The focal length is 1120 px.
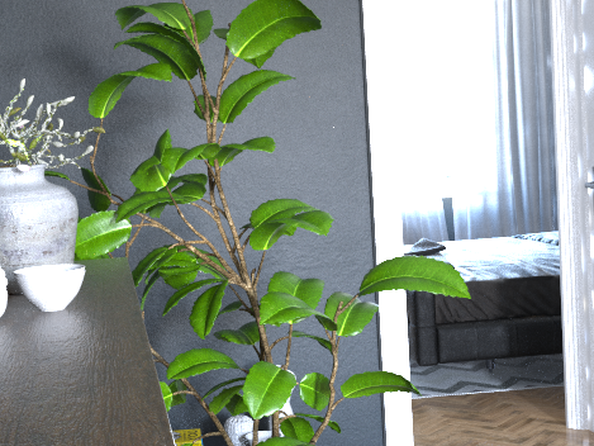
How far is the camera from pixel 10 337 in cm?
157

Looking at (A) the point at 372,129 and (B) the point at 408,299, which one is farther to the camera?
(B) the point at 408,299

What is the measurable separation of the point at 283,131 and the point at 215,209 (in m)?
1.11

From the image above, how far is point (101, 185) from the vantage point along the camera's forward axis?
9.33ft

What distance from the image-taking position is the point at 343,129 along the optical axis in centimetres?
397

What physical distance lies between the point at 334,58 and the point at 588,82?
4.93 feet

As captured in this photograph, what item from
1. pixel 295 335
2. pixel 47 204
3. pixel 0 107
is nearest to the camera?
pixel 47 204

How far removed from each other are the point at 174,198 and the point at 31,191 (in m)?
0.78

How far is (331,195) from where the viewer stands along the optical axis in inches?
157

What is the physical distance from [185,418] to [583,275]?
2.07 m

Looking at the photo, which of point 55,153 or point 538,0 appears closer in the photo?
point 55,153

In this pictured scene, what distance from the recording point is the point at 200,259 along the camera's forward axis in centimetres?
293

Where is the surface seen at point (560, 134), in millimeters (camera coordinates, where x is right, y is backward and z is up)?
(1143, -5093, 385)

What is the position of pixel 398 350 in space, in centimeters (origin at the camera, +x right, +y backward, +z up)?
(35, -402, -45)

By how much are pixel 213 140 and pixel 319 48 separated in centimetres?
126

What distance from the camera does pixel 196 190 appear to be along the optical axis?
9.58 feet

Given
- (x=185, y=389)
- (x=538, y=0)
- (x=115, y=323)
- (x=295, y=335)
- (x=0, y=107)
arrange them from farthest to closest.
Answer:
(x=538, y=0) → (x=0, y=107) → (x=185, y=389) → (x=295, y=335) → (x=115, y=323)

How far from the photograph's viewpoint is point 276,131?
3.92 m

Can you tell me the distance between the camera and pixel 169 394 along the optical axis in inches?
114

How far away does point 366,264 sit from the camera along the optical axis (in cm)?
402

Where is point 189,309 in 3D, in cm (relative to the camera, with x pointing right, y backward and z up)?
(-38, -392, -30)

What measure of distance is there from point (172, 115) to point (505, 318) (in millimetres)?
2819

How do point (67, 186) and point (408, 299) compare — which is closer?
point (67, 186)
